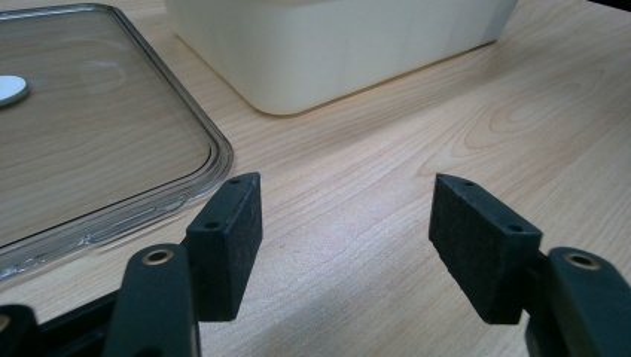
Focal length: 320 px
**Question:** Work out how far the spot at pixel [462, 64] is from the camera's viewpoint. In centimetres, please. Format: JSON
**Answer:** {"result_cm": 28.5}

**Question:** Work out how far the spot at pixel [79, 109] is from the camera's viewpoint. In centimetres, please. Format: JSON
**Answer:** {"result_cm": 20.5}

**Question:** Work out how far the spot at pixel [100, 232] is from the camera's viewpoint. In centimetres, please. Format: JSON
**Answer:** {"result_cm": 14.2}

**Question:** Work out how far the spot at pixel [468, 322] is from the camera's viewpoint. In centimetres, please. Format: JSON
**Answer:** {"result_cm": 12.5}

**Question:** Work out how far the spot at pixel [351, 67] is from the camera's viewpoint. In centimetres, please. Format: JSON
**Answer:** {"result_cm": 21.3}

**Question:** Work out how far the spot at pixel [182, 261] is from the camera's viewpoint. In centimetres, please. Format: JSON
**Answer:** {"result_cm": 6.5}

